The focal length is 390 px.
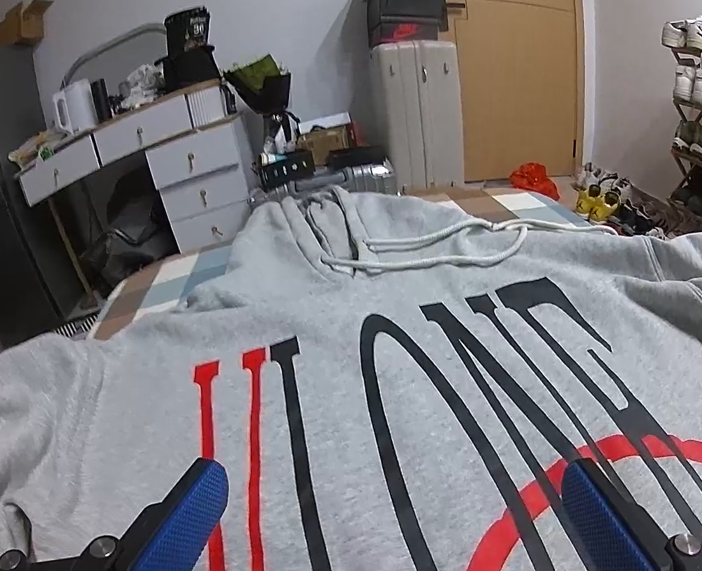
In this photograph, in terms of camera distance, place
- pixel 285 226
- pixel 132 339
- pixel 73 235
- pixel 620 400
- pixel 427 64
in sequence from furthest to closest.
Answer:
pixel 73 235 > pixel 427 64 > pixel 285 226 > pixel 132 339 > pixel 620 400

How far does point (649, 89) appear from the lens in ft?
4.24

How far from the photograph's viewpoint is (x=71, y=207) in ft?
5.18

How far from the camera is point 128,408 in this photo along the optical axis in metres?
0.28

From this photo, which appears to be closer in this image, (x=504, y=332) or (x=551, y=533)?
(x=551, y=533)

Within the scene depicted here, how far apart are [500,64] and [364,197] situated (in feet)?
5.37

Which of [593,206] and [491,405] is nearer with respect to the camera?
[491,405]

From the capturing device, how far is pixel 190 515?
0.271ft

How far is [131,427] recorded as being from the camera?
0.862ft

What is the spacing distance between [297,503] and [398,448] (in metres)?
0.07

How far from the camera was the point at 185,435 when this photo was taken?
24.9 centimetres

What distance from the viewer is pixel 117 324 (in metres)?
0.42

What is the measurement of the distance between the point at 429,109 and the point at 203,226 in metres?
0.92

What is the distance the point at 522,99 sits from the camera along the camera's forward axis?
1730 millimetres

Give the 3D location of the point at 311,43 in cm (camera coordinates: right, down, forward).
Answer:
(-20.0, -109.1, 151.3)

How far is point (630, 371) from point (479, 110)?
1.84m

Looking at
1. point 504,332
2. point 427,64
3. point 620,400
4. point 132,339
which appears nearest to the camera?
point 620,400

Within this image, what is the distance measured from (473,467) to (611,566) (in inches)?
5.65

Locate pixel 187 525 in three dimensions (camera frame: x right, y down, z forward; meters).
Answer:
(-0.043, 0.058, 0.079)

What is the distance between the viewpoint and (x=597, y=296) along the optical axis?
295 mm

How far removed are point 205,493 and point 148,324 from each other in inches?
12.71

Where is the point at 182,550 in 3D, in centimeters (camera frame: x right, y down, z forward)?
(-4.4, 6.2, 7.4)

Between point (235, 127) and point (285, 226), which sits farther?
point (235, 127)
